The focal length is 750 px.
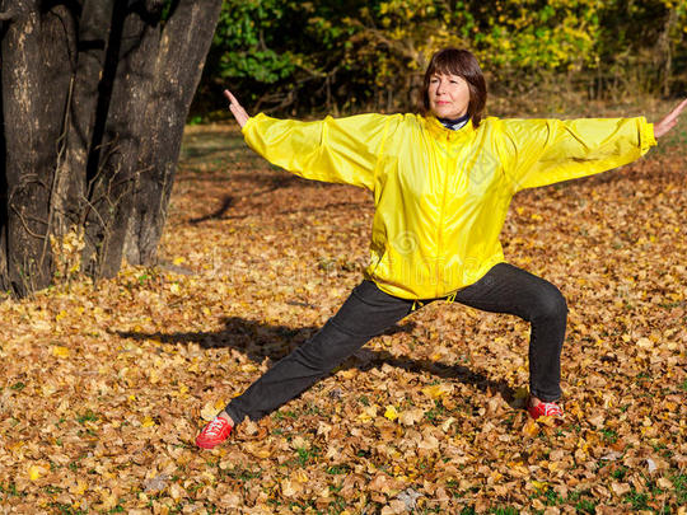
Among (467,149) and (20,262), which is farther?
(20,262)

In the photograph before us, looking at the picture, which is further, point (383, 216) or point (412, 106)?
point (412, 106)

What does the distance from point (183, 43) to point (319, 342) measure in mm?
3971

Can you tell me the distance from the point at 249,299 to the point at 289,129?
12.4 ft

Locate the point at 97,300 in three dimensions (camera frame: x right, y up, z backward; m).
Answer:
(-2.34, -0.41, -7.13)

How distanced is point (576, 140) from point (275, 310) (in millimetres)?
3891

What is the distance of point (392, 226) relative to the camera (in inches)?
151

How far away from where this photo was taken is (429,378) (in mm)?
5444

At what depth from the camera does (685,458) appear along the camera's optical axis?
4.03 m

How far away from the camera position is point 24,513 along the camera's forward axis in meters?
3.93

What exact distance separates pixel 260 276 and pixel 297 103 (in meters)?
15.5

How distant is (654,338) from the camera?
578cm

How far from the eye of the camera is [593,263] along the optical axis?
789 centimetres

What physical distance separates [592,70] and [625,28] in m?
1.45

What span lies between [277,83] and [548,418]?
1915 cm

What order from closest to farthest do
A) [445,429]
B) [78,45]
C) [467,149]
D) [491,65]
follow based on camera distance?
1. [467,149]
2. [445,429]
3. [78,45]
4. [491,65]

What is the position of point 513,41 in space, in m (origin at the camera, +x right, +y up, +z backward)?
(3.76, 4.78, -16.54)

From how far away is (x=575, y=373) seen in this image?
531 cm

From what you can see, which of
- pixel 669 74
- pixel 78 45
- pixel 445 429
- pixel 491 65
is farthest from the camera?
pixel 669 74

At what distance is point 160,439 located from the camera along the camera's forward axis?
469cm

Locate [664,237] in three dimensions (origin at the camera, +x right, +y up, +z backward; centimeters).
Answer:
(367, 23, -853)

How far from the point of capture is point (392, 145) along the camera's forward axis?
375 cm

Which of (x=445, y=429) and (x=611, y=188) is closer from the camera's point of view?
(x=445, y=429)
